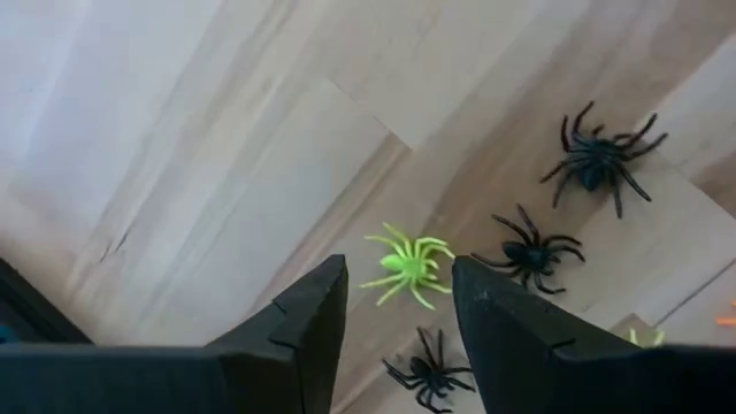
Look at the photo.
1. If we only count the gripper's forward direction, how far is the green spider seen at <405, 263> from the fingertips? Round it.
Roughly 0.02 m ahead of the tips.
